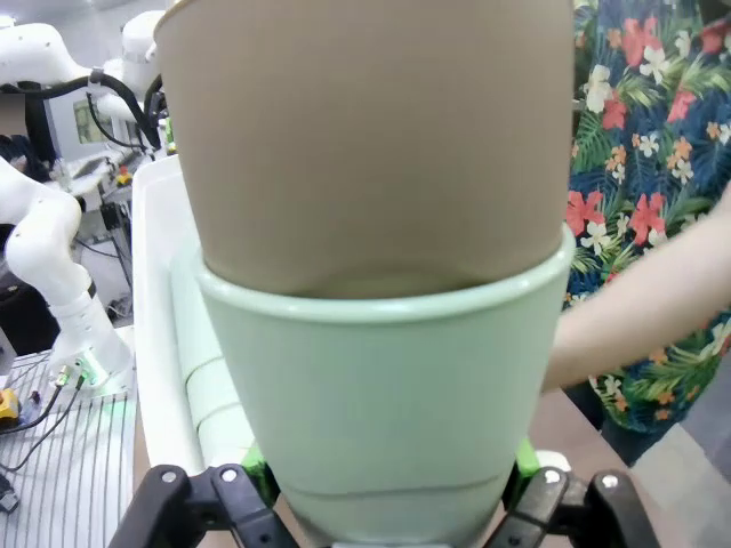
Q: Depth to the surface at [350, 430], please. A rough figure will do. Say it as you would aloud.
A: Three inches
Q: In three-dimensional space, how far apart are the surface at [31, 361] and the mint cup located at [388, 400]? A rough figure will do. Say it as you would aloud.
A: Forty-six inches
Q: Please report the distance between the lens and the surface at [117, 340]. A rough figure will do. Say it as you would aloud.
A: Thirty-one inches
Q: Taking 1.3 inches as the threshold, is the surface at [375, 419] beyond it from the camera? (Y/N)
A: Y
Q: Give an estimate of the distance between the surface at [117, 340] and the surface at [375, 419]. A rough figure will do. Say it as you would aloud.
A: Thirty-six inches
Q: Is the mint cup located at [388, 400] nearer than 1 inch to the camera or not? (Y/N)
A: N
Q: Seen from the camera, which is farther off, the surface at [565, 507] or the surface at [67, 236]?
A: The surface at [67, 236]
